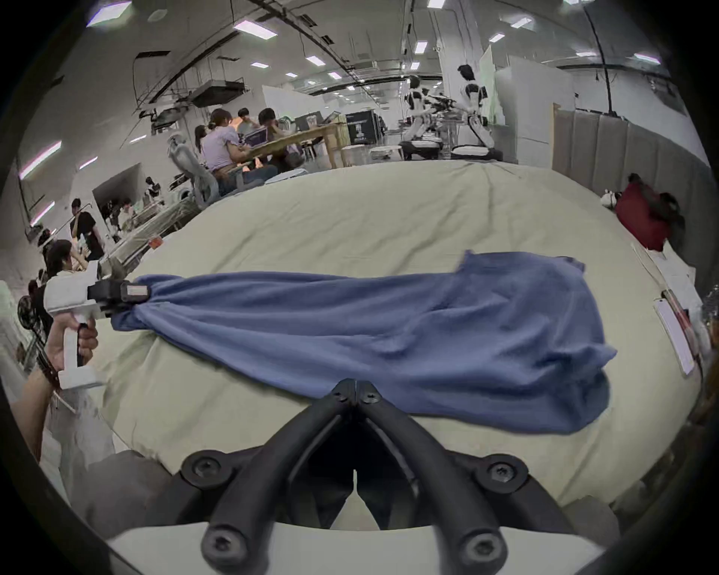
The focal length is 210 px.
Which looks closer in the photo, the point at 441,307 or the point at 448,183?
the point at 441,307

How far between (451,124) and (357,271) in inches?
151.50

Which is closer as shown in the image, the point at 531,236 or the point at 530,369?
the point at 530,369

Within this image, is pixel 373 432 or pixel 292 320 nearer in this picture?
pixel 373 432

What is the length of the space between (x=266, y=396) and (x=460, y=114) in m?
3.34

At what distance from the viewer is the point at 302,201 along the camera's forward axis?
0.56m

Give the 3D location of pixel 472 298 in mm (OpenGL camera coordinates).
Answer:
(114, -11, -198)

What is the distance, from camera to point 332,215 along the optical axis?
431 mm

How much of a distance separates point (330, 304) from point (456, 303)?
12.9 centimetres

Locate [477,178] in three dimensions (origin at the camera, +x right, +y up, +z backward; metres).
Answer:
(0.367, 0.340, -0.541)

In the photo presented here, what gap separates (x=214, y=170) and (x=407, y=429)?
6.793 ft

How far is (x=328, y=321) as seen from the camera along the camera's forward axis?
207mm

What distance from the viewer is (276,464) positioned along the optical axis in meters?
0.05

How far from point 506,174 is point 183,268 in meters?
1.04

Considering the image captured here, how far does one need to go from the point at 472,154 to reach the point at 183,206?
10.846ft

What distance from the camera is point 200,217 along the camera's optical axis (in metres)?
0.86

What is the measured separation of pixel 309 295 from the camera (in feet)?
0.76

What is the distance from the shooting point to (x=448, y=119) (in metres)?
2.53

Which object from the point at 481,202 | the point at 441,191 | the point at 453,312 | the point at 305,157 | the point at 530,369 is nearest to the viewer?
the point at 530,369

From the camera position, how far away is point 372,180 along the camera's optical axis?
2.014 feet

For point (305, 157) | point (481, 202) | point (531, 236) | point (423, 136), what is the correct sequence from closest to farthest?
point (531, 236), point (481, 202), point (305, 157), point (423, 136)

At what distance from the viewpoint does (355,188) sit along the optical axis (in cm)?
56.7

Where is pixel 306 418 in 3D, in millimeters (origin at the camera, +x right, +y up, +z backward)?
(-21, -51, -71)
